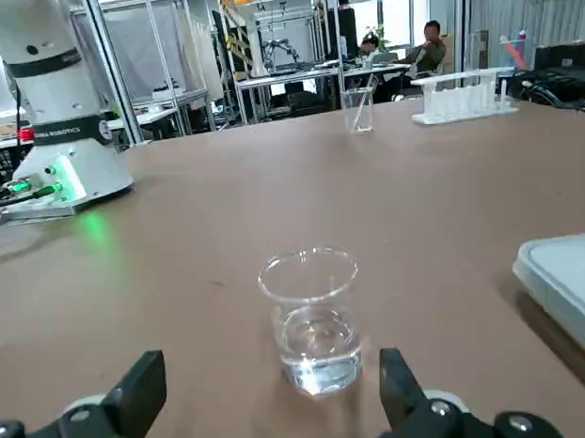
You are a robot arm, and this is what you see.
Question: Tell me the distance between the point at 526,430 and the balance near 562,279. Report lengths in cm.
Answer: roughly 17.8 centimetres

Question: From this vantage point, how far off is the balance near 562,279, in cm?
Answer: roughly 22.3 centimetres

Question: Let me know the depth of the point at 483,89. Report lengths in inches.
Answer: roughly 33.4 inches

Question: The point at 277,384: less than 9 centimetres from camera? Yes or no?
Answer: no

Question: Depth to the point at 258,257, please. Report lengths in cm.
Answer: roughly 39.0 centimetres

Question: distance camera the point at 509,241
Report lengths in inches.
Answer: roughly 13.4 inches

